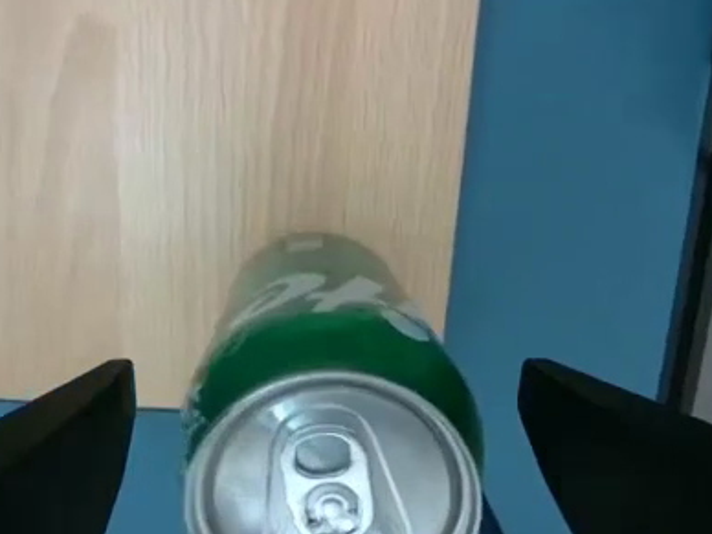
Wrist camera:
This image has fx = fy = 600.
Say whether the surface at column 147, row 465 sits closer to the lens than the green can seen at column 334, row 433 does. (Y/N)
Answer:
N.
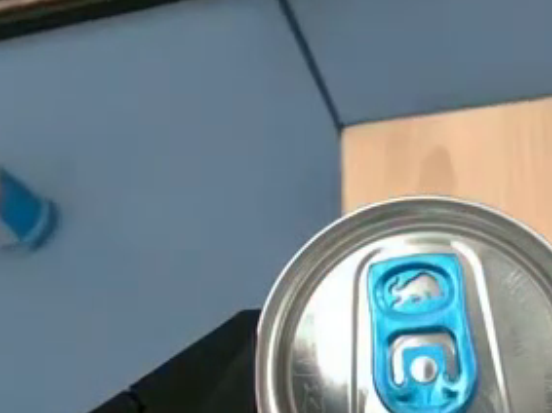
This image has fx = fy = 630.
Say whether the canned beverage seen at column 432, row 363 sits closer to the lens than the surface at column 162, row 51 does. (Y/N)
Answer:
Y.
